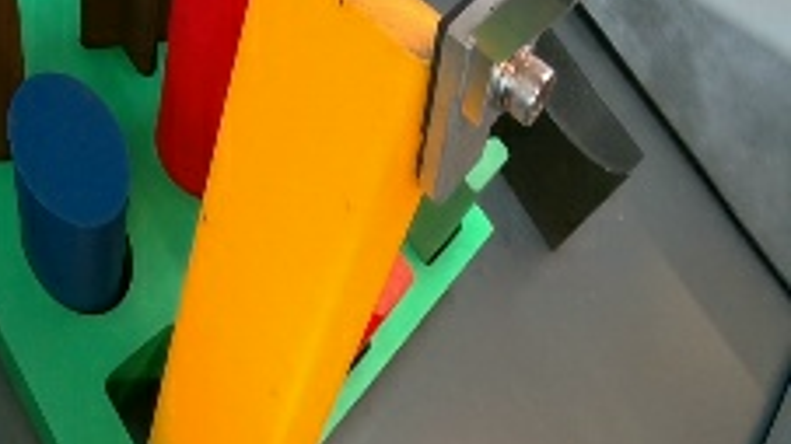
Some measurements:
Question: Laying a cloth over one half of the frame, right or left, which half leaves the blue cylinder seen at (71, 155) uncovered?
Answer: Right

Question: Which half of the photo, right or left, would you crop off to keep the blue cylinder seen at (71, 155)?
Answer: Right

